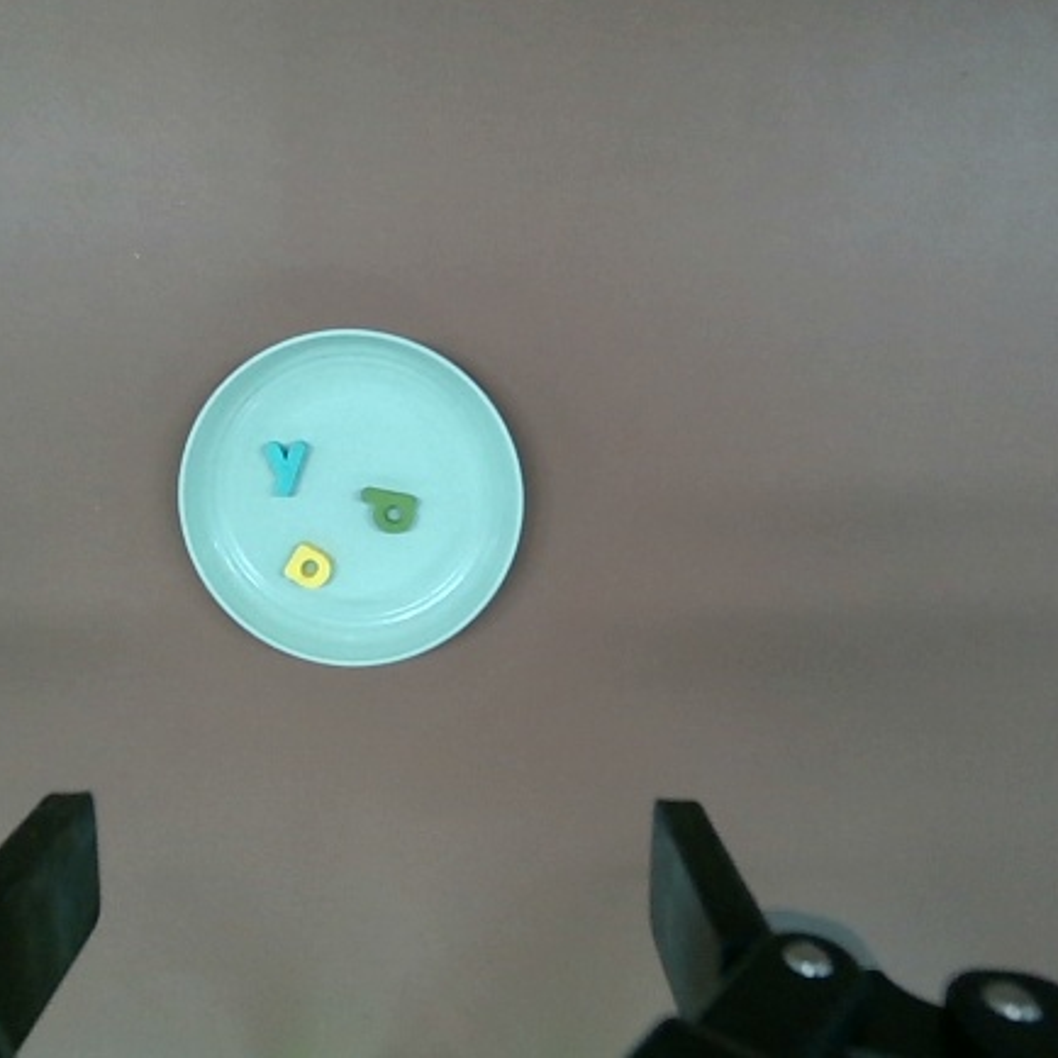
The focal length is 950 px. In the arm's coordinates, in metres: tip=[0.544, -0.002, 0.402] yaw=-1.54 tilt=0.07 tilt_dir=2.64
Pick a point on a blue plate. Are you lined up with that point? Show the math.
Blue plate: pixel (349, 471)
Where the gripper would land: (442, 461)
Error right in the image ~ -0.055 m
Error up in the image ~ -0.006 m
Image right, in the arm's axes = (cos(yaw), sin(yaw)) = (cos(-1.54), sin(-1.54)) = (0.031, -1.000)
Image up, in the arm's axes = (-sin(yaw), cos(yaw)) = (1.000, 0.031)
Move = error right * image right + error up * image up = -0.055 * (0.031, -1.000) + (-0.006) * (1.000, 0.031) = (-0.008, 0.055) m
New position = tip + move = (0.544, -0.002) + (-0.008, 0.055) = (0.536, 0.053) m
Length of the move = sqrt((-0.008)**2 + 0.055**2) = 0.056 m
Lined up (within 0.02 m)? 0.056 >= 0.02, so no
